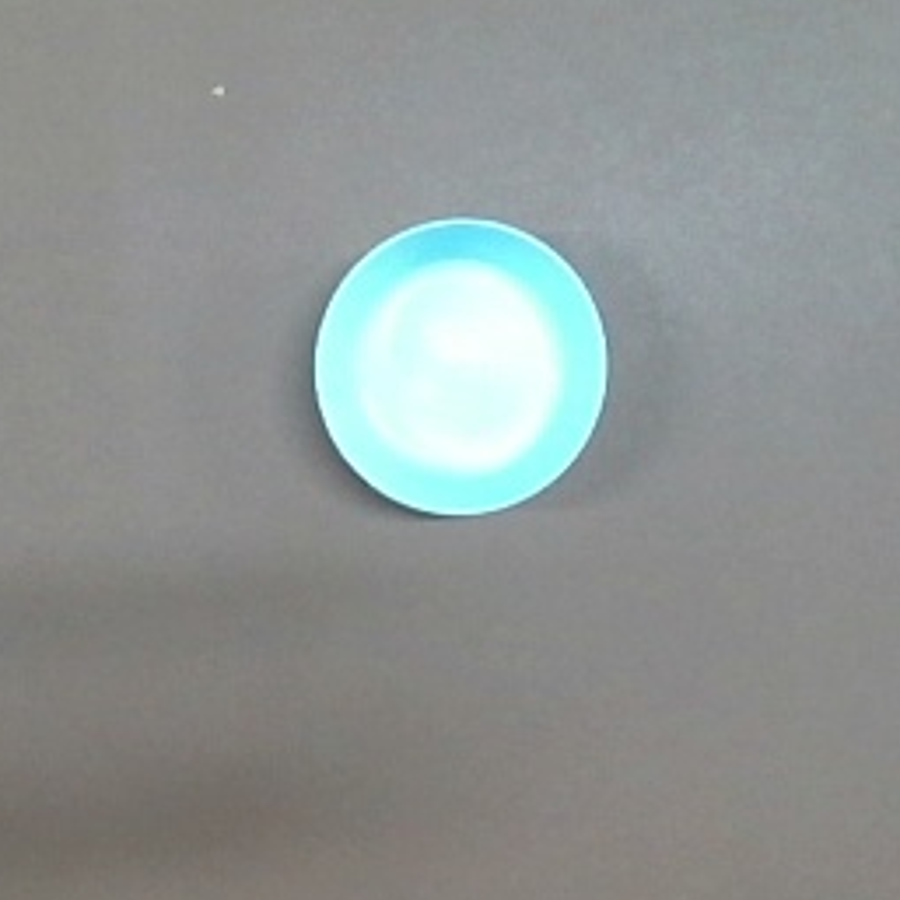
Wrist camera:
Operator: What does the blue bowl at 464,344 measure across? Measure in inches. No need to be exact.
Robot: 5 in.
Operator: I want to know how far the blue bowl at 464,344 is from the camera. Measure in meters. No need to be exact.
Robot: 0.59 m.
